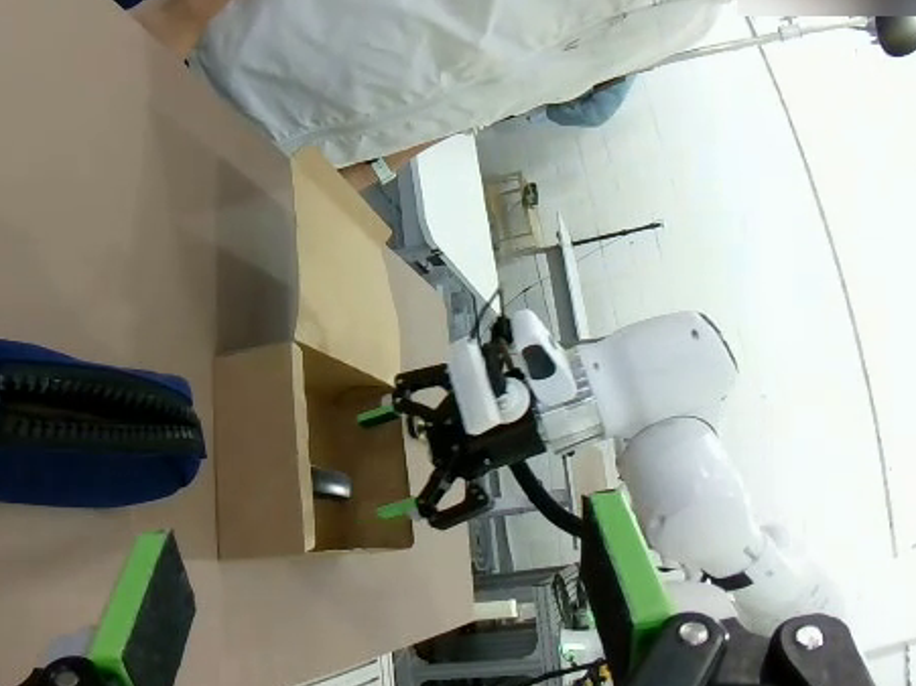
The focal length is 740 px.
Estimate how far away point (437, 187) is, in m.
1.50
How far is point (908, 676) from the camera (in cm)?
292.9
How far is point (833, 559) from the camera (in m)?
3.34
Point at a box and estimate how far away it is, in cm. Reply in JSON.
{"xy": [291, 398], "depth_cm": 60.4}
